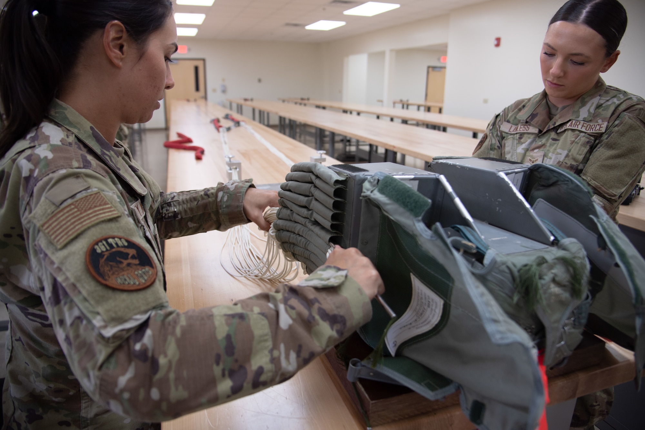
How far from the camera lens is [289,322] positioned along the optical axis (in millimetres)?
586

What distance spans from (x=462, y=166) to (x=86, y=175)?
66cm

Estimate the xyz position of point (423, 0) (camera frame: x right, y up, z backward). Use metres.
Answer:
(1.69, 3.59, -6.85)

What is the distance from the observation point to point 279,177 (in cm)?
211

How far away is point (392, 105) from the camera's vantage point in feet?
32.6

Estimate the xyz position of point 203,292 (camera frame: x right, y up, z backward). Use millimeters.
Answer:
(-315, -205, -1088)

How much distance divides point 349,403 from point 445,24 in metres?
8.97

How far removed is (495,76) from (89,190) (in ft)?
24.4

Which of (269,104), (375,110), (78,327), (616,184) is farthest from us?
(269,104)

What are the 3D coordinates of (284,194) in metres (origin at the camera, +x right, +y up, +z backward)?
(-0.09, 0.05, -0.95)

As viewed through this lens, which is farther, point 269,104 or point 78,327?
point 269,104

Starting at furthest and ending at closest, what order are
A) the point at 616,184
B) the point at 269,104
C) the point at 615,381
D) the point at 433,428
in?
the point at 269,104, the point at 616,184, the point at 615,381, the point at 433,428

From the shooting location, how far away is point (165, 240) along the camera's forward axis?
134cm

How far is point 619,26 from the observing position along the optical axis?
4.10 feet

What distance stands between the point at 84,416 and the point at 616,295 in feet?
3.09

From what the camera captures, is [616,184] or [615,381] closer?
[615,381]

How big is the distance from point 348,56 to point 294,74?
87.5 inches

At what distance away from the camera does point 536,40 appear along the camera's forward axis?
6.04 metres

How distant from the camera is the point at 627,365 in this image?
79 centimetres

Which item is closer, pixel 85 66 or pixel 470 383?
pixel 470 383

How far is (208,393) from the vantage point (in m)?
0.53

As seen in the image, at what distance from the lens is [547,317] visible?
0.55 meters

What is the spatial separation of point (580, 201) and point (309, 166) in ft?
1.64
